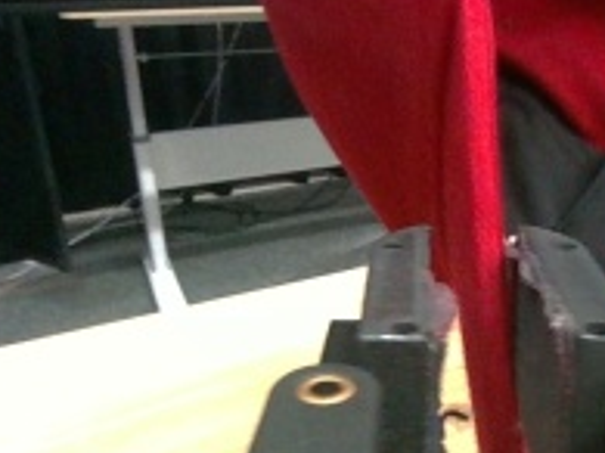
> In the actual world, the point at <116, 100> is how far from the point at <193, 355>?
Roughly 1635 mm in a straight line.
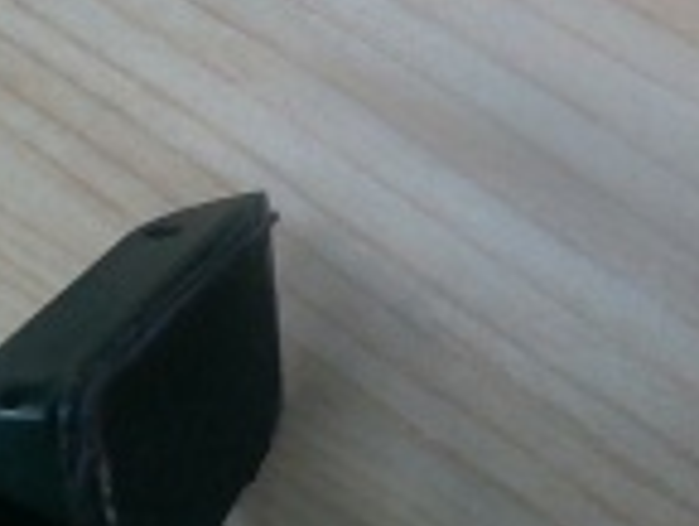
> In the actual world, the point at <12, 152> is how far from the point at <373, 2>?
Roughly 48 mm in a straight line.
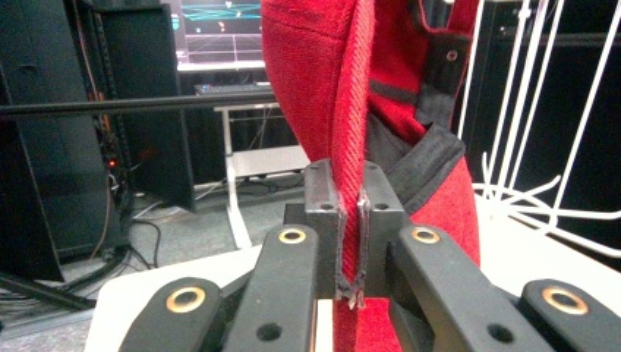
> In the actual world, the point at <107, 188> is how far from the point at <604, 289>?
Roughly 1573 mm in a straight line.
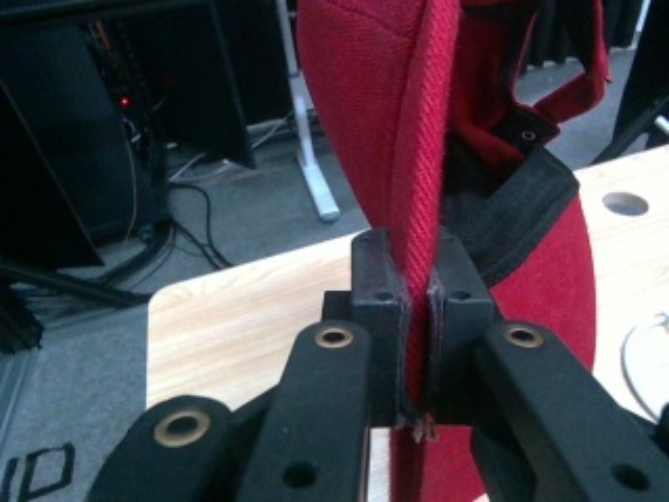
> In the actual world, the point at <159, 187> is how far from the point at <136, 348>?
Roughly 666 mm in a straight line.
